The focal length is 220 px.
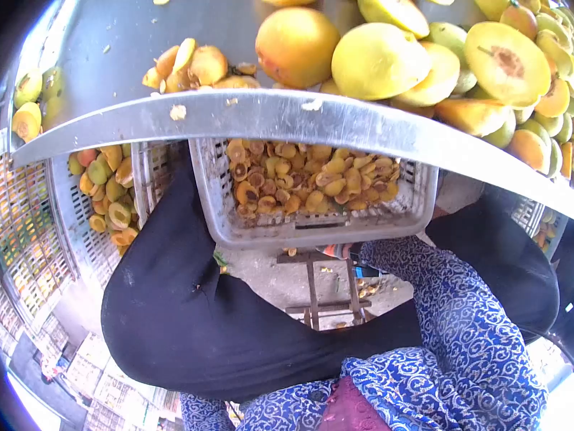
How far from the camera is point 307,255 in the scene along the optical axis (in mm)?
643

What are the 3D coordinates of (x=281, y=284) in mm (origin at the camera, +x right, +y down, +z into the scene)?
(-22, 229, 719)

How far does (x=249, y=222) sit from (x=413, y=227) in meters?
0.280

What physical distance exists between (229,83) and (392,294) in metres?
0.821

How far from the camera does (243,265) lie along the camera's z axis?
27.27 inches

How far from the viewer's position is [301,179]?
0.381 m

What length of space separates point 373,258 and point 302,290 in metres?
0.391

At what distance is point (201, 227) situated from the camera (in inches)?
12.95

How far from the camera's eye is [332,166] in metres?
0.350

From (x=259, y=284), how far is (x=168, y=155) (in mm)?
499

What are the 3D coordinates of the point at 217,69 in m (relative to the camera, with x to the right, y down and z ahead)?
(-0.049, -0.097, 0.119)

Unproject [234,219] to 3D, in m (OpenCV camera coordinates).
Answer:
(-0.094, 0.007, 0.391)

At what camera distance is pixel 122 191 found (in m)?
0.374

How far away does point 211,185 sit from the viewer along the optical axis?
0.315 meters

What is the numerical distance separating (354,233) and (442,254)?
0.146 metres

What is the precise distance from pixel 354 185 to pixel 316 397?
1.062 feet

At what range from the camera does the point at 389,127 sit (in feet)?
0.329

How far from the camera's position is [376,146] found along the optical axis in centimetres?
10.5
